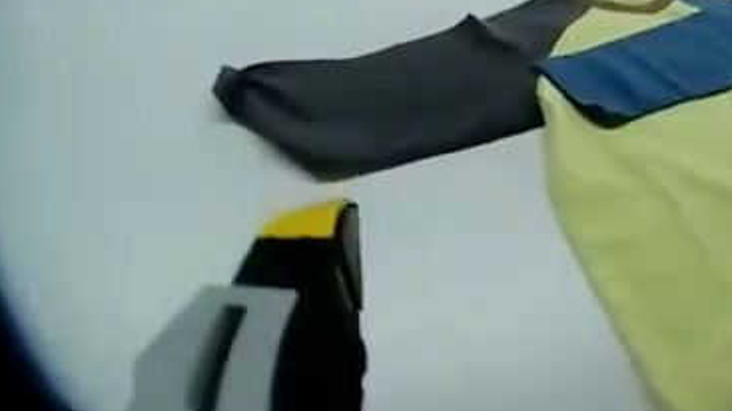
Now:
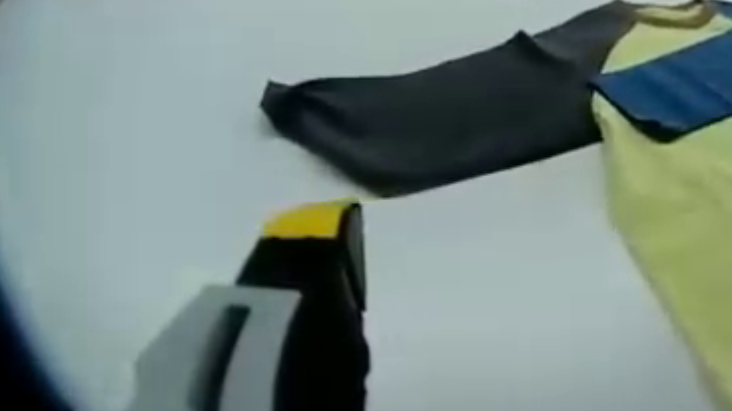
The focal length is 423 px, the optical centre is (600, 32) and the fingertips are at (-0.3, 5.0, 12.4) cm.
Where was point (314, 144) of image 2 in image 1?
[262, 129]
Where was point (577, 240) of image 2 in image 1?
[514, 227]
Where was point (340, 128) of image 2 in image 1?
[287, 113]
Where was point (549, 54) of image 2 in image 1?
[497, 38]
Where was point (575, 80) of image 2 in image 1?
[521, 64]
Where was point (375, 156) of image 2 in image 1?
[323, 141]
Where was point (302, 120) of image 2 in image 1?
[248, 104]
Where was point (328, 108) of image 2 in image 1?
[276, 93]
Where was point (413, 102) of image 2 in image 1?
[360, 86]
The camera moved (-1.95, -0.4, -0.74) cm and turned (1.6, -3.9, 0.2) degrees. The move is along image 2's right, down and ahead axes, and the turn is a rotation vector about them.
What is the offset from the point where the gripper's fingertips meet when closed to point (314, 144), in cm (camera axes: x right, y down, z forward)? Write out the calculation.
Match in image 1: (262, 129)
Lens distortion: too large to triangulate
Depth ≈ 23.8 cm
Right of the camera ≈ -20.0 cm
Down from the camera ≈ 7.8 cm
Offset = (right, down, depth) - fingertips = (-20.0, 7.8, 23.8) - (-0.3, 5.0, 12.4) = (-19.7, 2.8, 11.4) cm
Between the fingers? no
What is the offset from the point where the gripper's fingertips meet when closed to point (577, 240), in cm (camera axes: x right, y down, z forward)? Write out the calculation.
Match in image 1: (514, 227)
Lens distortion: too large to triangulate
Depth ≈ 22.6 cm
Right of the camera ≈ -1.3 cm
Down from the camera ≈ 12.2 cm
Offset = (right, down, depth) - fingertips = (-1.3, 12.2, 22.6) - (-0.3, 5.0, 12.4) = (-1.0, 7.2, 10.2) cm
Between the fingers? no
